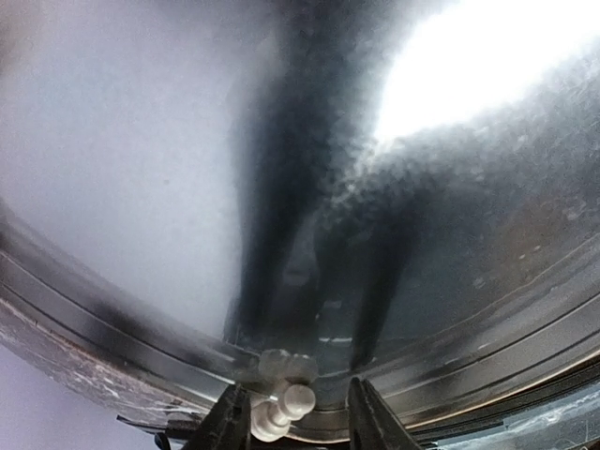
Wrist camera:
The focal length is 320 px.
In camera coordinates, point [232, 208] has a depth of 2.1 in.
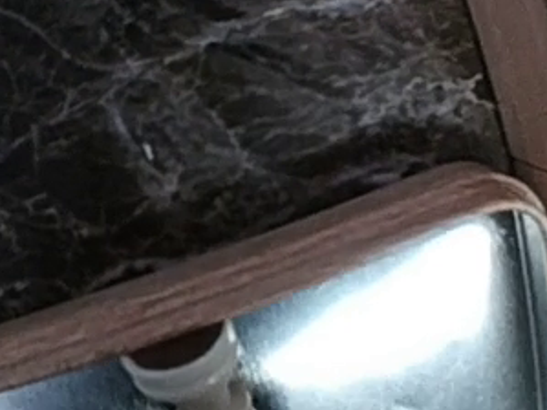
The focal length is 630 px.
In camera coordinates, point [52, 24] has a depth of 3.3 in.
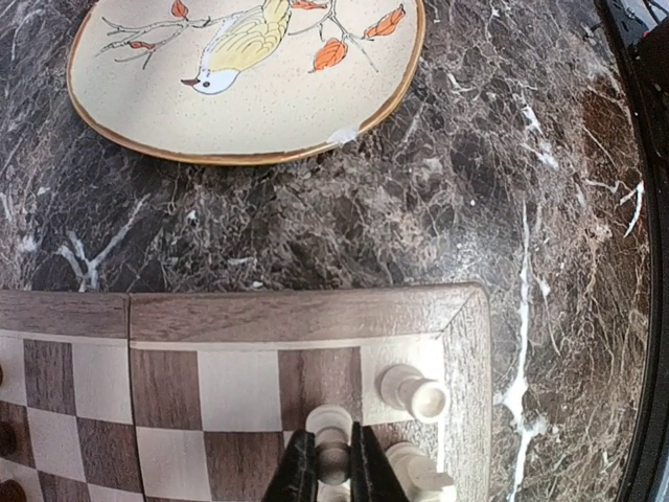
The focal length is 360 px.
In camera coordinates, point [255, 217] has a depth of 6.3 in.
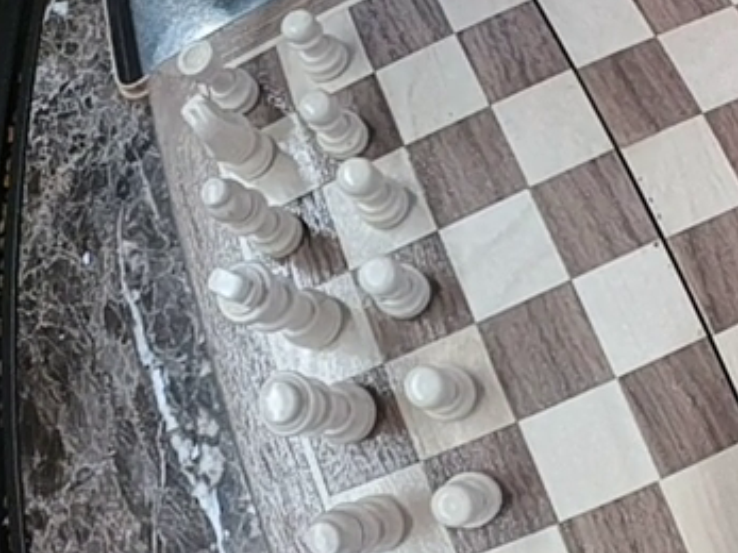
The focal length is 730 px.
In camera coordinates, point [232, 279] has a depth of 6.8 in.
